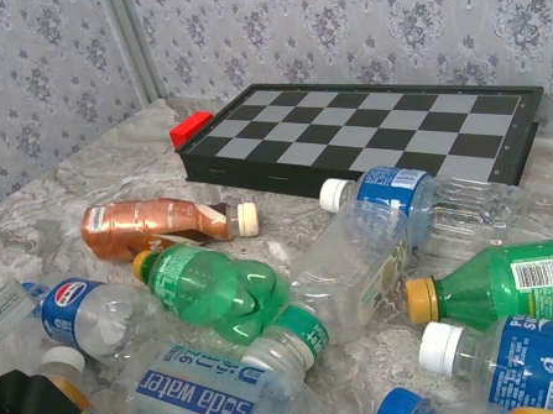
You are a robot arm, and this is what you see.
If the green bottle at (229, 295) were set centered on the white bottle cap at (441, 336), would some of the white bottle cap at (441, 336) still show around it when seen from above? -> no
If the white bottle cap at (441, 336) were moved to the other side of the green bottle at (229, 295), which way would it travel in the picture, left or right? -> left
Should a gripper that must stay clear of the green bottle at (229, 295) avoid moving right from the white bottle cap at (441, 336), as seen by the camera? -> no
